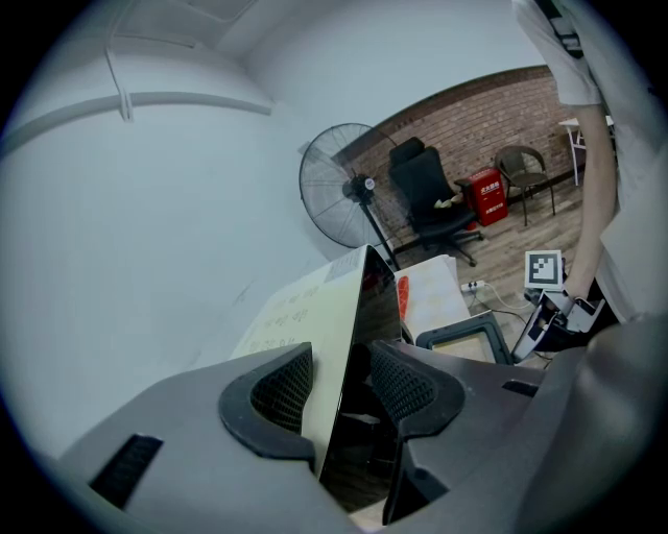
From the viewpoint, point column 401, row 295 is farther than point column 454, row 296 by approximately 3.4in.
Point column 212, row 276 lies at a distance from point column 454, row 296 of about 26.6in.
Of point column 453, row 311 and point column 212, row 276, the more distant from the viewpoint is point column 212, row 276.
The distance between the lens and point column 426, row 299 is 14.7in.
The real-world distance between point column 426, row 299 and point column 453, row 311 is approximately 3.1in.
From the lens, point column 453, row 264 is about 17.0in away.
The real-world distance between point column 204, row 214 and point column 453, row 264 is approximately 33.3in.
